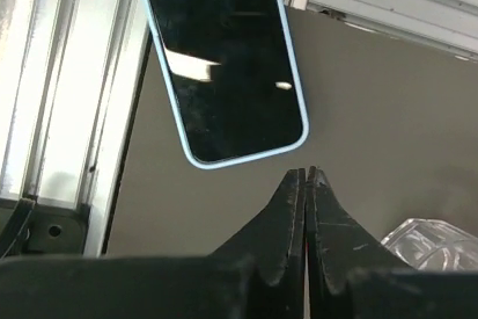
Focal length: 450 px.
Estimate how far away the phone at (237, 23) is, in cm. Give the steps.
True span ≈ 7.7 cm
Edges: (154, 41), (284, 13)
Span in the image = √((284 − 154)² + (41 − 13)²) = 133 px
Depth = focal length × true span / span in the image = 450 × 7.7 / 133 = 26.1 cm
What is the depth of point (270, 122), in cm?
27.6
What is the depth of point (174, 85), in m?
0.26
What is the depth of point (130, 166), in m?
0.27
